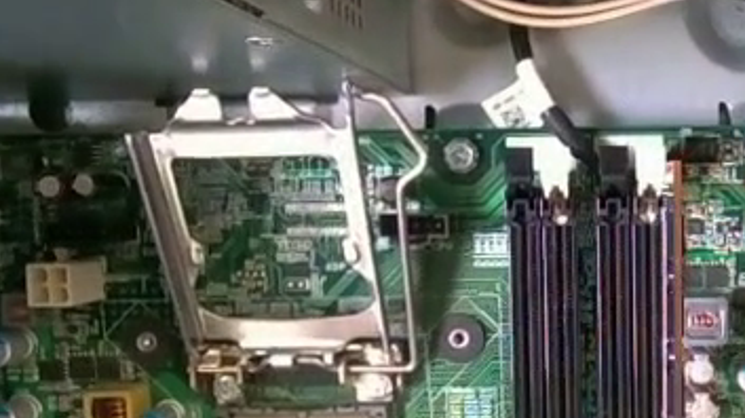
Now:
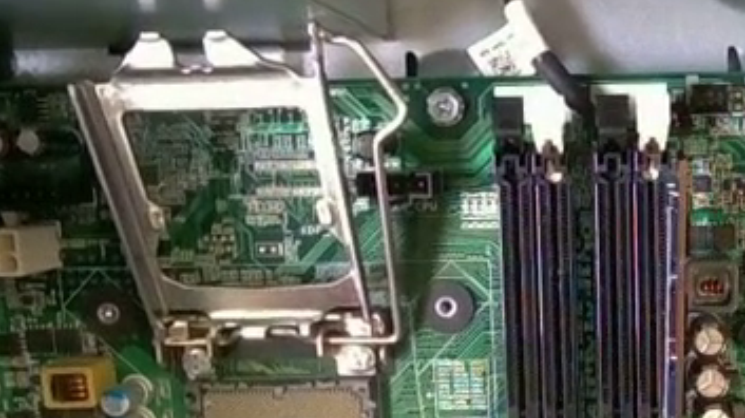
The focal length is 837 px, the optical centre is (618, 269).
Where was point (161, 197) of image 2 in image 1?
[200, 235]
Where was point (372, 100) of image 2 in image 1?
[394, 148]
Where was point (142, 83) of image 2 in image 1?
[189, 133]
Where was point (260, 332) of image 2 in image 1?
[287, 360]
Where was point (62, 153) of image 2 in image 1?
[110, 194]
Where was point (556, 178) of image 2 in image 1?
[562, 220]
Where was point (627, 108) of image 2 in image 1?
[627, 157]
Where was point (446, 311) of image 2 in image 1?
[458, 342]
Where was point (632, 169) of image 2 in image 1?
[631, 213]
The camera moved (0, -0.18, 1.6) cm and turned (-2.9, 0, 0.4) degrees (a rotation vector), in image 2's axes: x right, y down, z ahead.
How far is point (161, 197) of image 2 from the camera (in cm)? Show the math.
Match in image 1: (200, 235)
Lens distortion: small
Corrected for the turn = (200, 235) rotated by (2.9, 0, -0.4) degrees = (198, 195)
Shift in x = 198 - 161 = 37 px
Pixels from centre = 198 - 618 = -420 px
Depth = (focal length · move right - pixels from centre · move ahead) / shift = (837 · 0 - (-420) · 1.6) / 37 = (0 - (-672)) / 37 = 672 / 37 = 18.2 cm
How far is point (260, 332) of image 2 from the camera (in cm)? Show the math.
Match in image 1: (287, 360)
Lens distortion: small
Corrected for the turn = (287, 360) rotated by (2.9, 0, -0.4) degrees = (289, 320)
Shift in x = 289 - 260 = 29 px
Pixels from centre = 289 - 618 = -329 px
Depth = (focal length · move right - pixels from centre · move ahead) / shift = (837 · 0 - (-329) · 1.6) / 29 = (0 - (-526.4)) / 29 = 526.4 / 29 = 18.2 cm
